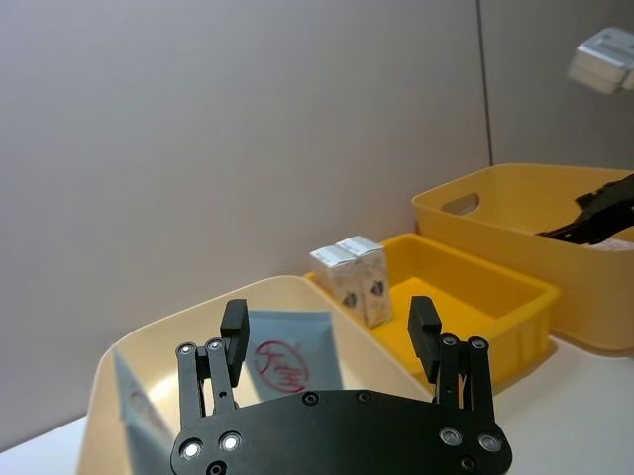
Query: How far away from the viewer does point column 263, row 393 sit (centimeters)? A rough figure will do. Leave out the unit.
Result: 26
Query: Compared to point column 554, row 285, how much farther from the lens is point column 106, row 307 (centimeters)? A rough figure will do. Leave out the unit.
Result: 7
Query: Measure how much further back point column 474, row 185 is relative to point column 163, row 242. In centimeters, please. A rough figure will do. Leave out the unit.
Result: 15
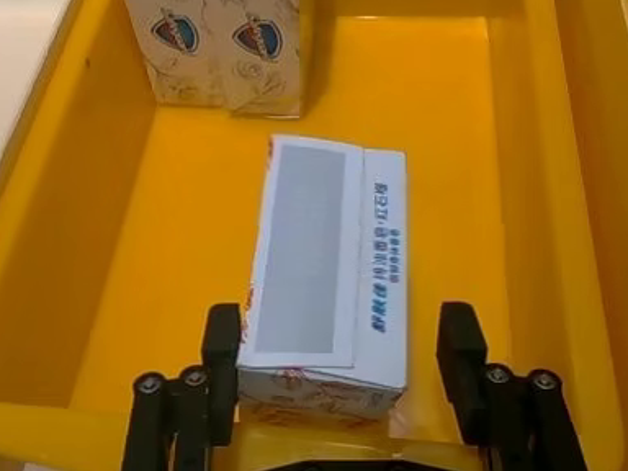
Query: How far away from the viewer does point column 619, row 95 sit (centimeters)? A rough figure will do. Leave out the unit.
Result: 16
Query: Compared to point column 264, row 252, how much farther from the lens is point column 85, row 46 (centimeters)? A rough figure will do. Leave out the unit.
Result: 9
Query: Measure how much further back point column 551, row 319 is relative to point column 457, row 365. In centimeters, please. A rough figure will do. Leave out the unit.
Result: 3
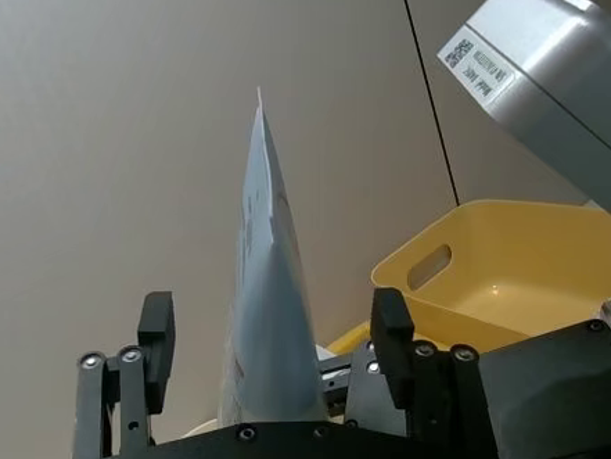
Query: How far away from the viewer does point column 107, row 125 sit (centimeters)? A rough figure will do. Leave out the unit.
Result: 43
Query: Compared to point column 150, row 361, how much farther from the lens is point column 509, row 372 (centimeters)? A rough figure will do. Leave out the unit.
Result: 4
